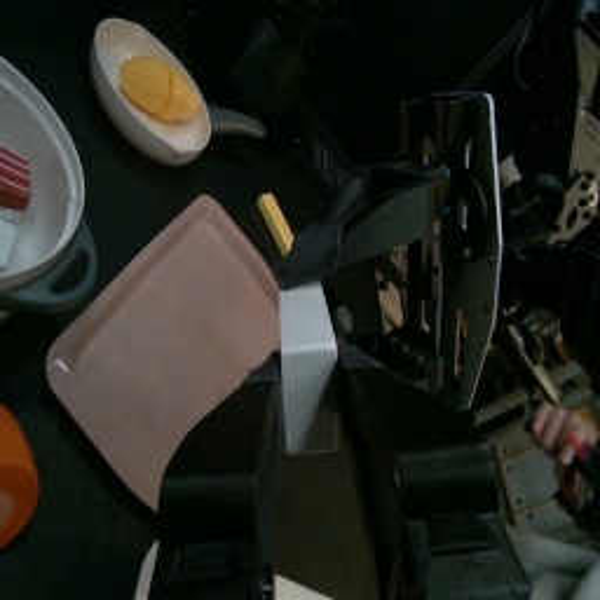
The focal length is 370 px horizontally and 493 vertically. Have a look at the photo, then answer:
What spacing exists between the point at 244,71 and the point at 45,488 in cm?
43.3

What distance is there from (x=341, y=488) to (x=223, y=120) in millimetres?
330

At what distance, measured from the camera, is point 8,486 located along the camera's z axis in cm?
16.0

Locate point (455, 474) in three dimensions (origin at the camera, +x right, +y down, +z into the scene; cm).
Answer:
(3.1, 2.6, 7.2)

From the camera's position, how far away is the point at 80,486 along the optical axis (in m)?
0.204

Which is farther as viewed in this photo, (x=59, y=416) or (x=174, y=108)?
(x=174, y=108)

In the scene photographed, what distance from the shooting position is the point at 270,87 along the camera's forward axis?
1.671 ft

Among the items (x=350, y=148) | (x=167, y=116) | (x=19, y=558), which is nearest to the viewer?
(x=19, y=558)

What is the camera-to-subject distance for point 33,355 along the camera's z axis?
0.212 m

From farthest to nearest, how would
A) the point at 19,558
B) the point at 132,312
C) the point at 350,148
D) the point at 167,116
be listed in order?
the point at 350,148 > the point at 167,116 > the point at 132,312 > the point at 19,558

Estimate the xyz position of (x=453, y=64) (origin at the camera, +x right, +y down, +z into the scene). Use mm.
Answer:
(277, -326, 664)

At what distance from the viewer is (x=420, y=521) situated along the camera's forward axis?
72 mm

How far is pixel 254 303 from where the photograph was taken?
1.248 feet

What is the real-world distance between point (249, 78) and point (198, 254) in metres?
0.246

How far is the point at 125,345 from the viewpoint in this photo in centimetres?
25.6

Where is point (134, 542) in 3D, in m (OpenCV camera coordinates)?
(-0.097, 0.105, 0.213)

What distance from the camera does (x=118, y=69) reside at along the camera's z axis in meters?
0.353

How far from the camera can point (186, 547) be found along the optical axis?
7.0 cm

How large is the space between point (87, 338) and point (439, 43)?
0.671 metres

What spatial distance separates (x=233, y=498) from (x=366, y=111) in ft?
2.423

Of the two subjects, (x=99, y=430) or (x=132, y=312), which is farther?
(x=132, y=312)

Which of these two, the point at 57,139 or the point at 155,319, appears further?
the point at 155,319

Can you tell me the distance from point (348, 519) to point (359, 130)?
57.8 cm
